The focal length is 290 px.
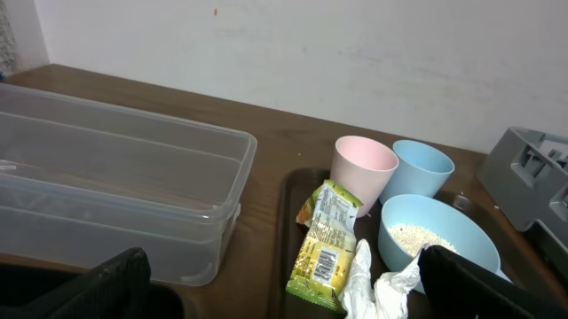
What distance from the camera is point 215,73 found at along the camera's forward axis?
593 millimetres

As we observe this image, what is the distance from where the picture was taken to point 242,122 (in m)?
0.54

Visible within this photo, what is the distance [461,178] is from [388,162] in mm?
253

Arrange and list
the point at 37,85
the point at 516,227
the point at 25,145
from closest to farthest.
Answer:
the point at 25,145
the point at 516,227
the point at 37,85

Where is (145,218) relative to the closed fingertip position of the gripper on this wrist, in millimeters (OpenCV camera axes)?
(-99, 8, 108)

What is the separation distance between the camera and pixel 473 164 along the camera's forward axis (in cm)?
56.7

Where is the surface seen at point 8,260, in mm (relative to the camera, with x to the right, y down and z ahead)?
(-232, 84, 239)

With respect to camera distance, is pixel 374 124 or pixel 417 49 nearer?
pixel 417 49

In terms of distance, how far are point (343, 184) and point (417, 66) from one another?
1.141 feet

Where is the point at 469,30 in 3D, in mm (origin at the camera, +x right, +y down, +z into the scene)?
(324, -229, 504)

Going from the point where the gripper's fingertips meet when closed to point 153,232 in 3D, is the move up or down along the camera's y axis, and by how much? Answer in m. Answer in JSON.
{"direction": "down", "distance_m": 0.020}

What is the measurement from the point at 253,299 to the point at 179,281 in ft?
0.22

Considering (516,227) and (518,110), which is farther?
(518,110)

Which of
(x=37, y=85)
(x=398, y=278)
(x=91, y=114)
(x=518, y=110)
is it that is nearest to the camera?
(x=398, y=278)

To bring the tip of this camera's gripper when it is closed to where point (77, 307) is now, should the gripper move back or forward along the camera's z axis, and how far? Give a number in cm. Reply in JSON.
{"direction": "back", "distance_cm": 3.2}

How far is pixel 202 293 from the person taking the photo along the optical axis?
9.83 inches

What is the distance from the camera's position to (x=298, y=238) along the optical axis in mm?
319

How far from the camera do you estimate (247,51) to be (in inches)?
22.21

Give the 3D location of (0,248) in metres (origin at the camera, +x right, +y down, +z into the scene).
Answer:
(-0.239, 0.074, 0.239)

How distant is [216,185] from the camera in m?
0.33

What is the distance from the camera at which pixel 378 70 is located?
0.56 m

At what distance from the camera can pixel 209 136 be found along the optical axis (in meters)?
0.30

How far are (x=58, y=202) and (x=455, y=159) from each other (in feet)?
2.04

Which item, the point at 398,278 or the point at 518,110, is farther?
the point at 518,110

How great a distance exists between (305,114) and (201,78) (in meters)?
0.23

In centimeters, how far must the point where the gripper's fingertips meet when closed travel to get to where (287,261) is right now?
20.6

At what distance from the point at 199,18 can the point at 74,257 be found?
18.23 inches
